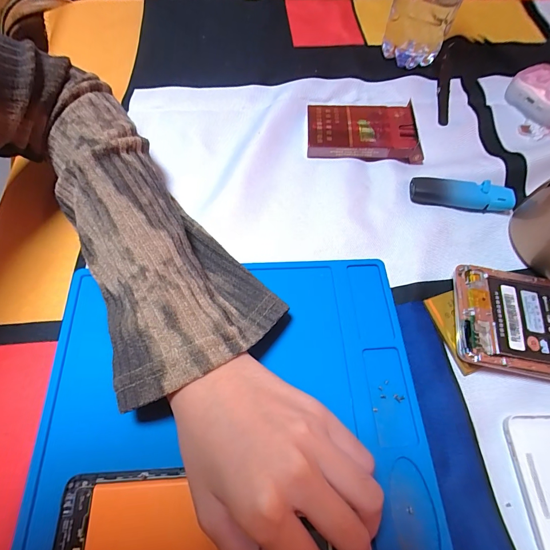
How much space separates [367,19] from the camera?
1.429ft

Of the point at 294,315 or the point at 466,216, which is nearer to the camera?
the point at 294,315

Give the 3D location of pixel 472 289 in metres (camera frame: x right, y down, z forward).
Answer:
(0.138, 0.010, 0.230)

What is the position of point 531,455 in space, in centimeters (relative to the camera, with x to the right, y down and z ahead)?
(15.6, 11.0, 19.9)

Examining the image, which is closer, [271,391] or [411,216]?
[271,391]

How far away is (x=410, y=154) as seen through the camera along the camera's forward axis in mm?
294

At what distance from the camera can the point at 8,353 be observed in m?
0.212

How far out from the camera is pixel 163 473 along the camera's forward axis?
7.21 inches

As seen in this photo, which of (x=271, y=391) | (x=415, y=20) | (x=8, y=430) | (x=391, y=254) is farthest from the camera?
(x=415, y=20)

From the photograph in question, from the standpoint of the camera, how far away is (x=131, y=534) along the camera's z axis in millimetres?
168

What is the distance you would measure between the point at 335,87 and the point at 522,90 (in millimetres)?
187

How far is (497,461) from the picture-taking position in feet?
0.650

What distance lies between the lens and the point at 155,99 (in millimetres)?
330

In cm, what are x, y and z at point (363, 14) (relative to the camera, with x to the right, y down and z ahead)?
(11.6, -34.1, 42.9)

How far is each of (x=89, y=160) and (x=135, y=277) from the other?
0.088m

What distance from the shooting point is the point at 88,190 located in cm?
21.3

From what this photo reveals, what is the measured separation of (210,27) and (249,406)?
0.459 meters

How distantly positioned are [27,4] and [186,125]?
0.434 metres

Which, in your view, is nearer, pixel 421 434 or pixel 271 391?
pixel 271 391

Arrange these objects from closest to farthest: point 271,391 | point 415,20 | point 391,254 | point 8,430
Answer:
point 271,391
point 8,430
point 391,254
point 415,20

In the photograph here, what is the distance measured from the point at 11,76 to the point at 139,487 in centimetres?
25.3

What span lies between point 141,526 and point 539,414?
0.243 meters

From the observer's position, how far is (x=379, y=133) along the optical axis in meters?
0.290
